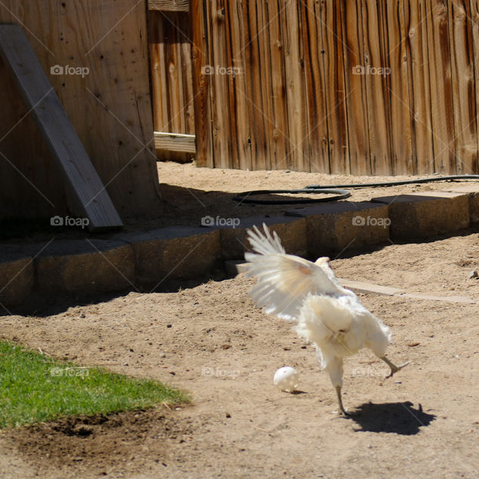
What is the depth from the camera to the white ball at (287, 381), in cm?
900.8
